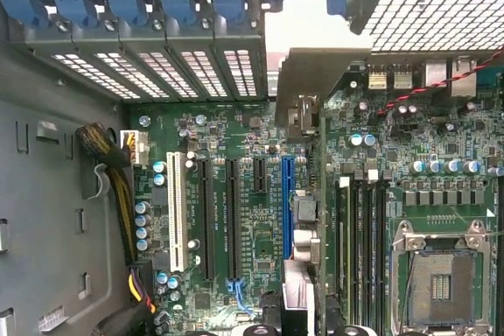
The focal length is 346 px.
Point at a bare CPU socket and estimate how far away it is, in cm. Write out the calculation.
Position in the image: (438, 284)
Edges: (440, 324), (443, 251)
Size in pixels = sqrt((443 - 440)^2 + (324 - 251)^2) = 73 px
Physical size ≈ 5.7 cm
Distance = focal length * physical size / size in pixels = 346 * 5.7 / 73 = 27.0 cm
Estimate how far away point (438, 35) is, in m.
0.196
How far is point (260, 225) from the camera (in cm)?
25.9
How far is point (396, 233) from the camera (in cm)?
26.0
